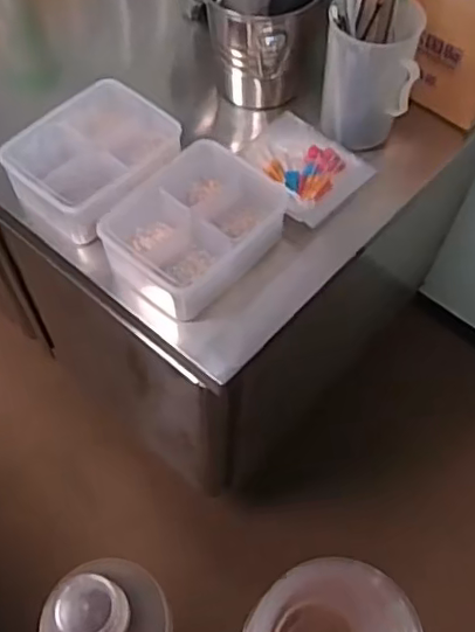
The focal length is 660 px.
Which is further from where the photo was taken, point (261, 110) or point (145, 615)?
point (261, 110)

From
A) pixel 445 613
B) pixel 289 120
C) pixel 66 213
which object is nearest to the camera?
pixel 66 213

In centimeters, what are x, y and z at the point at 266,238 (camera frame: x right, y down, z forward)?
(4.0, -10.8, 93.8)

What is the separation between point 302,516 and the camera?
4.656 feet

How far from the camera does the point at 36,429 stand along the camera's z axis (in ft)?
4.673

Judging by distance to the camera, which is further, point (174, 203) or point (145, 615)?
point (174, 203)

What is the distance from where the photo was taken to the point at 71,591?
0.393 meters

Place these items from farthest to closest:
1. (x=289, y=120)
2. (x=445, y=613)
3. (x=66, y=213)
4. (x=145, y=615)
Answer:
(x=445, y=613), (x=289, y=120), (x=66, y=213), (x=145, y=615)

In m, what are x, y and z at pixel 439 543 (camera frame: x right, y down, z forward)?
(0.430, 0.486, 1.380)

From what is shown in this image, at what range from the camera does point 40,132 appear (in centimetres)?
97.2

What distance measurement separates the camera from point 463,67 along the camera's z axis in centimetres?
103.5

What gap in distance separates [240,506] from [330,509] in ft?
0.648

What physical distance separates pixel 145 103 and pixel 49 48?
0.620 m

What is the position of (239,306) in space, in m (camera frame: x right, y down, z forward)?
(0.002, -0.013, 0.941)

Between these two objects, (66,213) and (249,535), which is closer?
(66,213)

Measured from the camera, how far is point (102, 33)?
1466mm

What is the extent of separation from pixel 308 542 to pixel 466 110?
0.913 m

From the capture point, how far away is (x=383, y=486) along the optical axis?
142.0cm

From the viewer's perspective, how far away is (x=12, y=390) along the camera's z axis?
142.7cm

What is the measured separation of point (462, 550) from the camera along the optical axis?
1.371 metres

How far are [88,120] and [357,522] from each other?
0.980 meters

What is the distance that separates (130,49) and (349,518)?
114.4 centimetres

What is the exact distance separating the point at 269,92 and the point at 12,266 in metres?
0.582
